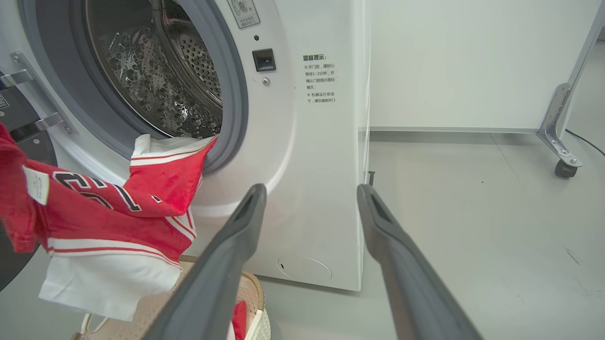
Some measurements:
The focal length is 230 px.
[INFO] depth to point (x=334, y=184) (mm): 283
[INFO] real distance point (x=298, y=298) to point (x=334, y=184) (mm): 315
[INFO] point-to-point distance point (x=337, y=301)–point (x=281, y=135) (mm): 366
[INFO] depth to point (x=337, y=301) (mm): 468
